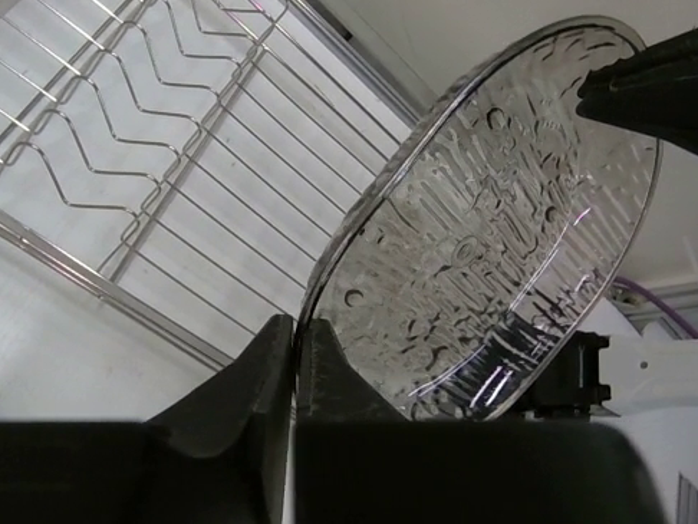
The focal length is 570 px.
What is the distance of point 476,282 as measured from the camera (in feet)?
0.682

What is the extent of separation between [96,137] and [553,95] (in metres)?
0.354

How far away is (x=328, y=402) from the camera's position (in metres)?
0.086

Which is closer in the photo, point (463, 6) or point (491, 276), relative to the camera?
point (491, 276)

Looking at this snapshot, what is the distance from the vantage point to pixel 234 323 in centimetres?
46.0

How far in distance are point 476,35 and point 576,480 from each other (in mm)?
675

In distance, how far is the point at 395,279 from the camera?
181 millimetres

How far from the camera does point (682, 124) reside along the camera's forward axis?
0.174m

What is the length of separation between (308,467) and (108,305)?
40.4 cm

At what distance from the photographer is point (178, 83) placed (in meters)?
0.471

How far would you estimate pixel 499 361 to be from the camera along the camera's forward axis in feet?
0.748

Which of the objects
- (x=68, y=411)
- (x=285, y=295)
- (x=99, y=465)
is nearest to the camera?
(x=99, y=465)

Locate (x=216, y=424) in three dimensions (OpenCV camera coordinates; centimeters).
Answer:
(-1.8, 2.2, 7.7)

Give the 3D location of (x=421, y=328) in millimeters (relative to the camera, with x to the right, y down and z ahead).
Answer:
(25, 23, 199)

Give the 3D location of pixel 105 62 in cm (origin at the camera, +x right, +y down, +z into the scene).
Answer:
(-19.3, -15.8, 43.7)

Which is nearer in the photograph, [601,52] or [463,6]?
[601,52]

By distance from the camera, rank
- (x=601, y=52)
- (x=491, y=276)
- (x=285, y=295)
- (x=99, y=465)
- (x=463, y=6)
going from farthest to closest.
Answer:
1. (x=463, y=6)
2. (x=285, y=295)
3. (x=491, y=276)
4. (x=601, y=52)
5. (x=99, y=465)

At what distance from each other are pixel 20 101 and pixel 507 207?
0.359 m

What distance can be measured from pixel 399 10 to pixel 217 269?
38.7cm

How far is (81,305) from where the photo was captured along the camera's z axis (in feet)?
1.268

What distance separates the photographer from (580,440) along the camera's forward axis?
35 millimetres

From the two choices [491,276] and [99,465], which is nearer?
[99,465]

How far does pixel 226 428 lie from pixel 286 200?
452 mm
